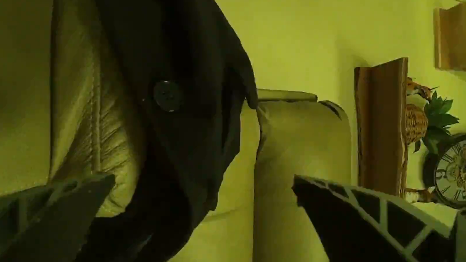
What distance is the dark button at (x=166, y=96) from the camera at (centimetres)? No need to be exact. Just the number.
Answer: 18
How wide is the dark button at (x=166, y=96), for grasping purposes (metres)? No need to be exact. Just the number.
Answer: 0.02
